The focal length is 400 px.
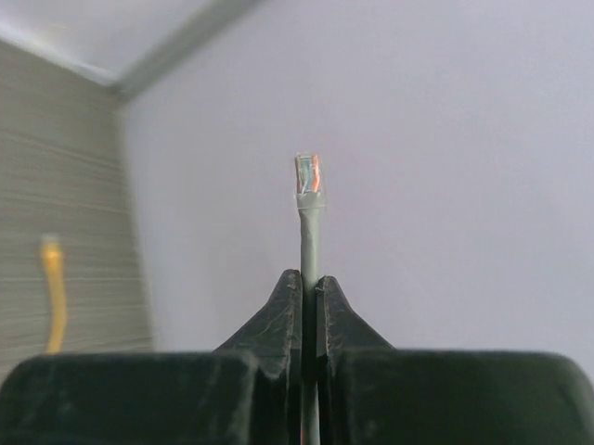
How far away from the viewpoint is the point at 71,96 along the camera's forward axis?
1.951 ft

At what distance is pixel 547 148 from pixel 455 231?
11.4cm

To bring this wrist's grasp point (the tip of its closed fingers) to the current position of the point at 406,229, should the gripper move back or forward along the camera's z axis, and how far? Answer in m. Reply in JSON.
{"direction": "forward", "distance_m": 0.275}

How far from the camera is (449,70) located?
42.0cm

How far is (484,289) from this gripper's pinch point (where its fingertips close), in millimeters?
294

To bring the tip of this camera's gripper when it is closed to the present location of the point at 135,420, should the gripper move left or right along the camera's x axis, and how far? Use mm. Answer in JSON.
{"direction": "left", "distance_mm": 17}

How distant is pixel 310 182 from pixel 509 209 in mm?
310

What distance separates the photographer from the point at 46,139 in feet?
1.749

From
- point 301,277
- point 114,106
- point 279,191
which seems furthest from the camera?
point 114,106

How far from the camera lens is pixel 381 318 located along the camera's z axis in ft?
1.397

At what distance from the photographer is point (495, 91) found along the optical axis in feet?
1.291

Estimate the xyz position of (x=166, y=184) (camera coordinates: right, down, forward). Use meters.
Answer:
(-0.194, -0.056, 0.612)

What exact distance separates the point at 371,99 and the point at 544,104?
179 mm

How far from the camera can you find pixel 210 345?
0.533 metres

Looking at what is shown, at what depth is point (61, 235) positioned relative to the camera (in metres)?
0.495

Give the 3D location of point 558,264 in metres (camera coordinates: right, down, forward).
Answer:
(0.238, 0.038, 0.350)

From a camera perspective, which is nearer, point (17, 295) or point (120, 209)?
point (17, 295)

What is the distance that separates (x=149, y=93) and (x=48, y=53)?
140mm

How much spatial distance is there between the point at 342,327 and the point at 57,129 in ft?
1.934

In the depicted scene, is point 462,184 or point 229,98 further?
point 229,98

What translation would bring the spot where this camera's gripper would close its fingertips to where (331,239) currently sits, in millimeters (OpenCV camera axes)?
(36, 0, 318)

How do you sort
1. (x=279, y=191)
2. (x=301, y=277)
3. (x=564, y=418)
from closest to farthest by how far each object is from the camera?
1. (x=564, y=418)
2. (x=301, y=277)
3. (x=279, y=191)

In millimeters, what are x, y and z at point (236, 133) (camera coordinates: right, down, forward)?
(-83, -122, 560)

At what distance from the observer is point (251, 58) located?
0.563 metres

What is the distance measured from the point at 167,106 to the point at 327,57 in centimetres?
27.4

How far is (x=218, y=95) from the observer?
58.5 cm

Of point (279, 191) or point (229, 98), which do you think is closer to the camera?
point (279, 191)
